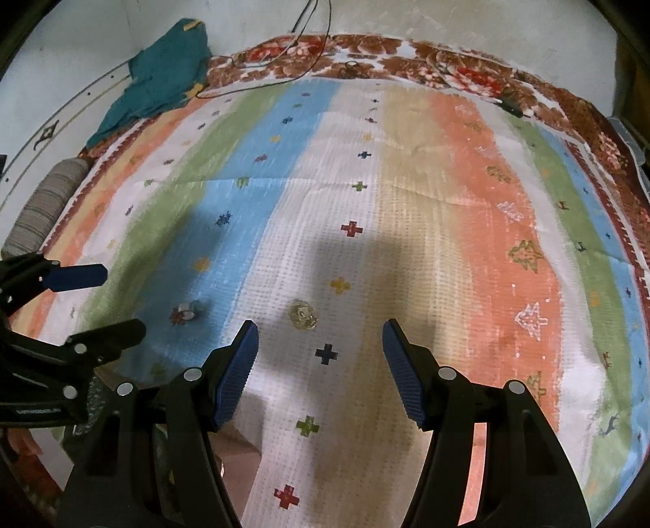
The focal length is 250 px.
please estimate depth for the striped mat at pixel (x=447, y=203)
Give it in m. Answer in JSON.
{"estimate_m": 0.242}
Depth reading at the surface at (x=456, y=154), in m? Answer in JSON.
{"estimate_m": 0.291}
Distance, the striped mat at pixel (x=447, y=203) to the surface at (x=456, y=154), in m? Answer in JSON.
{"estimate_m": 0.113}
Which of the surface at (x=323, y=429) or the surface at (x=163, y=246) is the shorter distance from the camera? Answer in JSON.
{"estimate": "surface at (x=323, y=429)"}
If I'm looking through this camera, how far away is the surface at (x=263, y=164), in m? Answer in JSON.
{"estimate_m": 0.305}
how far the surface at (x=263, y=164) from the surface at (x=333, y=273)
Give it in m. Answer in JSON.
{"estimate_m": 0.190}
